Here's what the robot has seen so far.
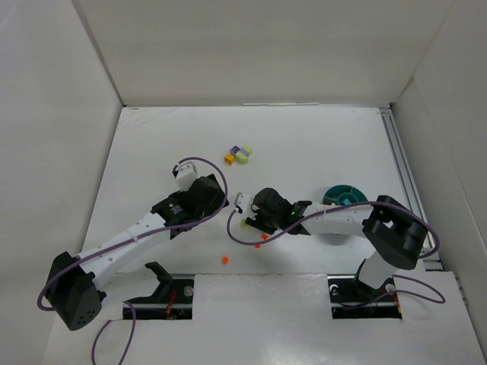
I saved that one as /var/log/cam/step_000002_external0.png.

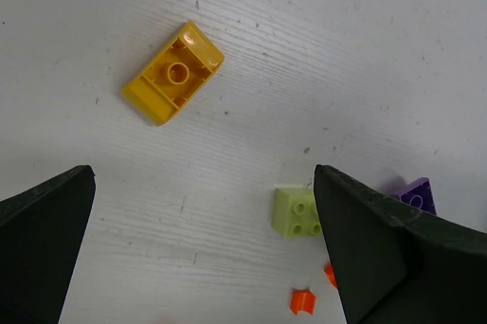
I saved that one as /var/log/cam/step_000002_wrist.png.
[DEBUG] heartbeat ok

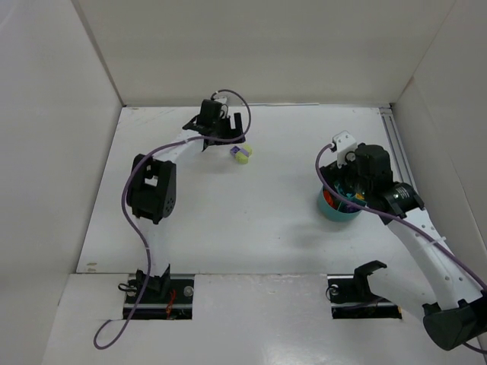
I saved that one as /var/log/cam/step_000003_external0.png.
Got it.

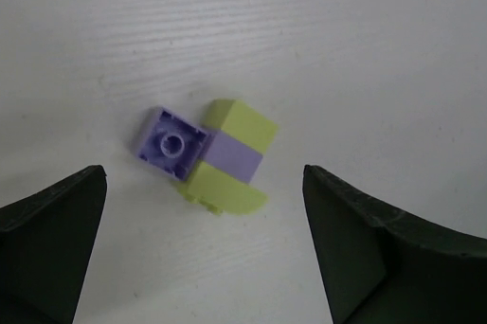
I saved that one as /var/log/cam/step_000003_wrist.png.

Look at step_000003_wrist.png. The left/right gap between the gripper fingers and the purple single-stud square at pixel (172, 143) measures 18 mm left.
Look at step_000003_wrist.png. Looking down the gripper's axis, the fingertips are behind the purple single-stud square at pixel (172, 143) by 45 mm.
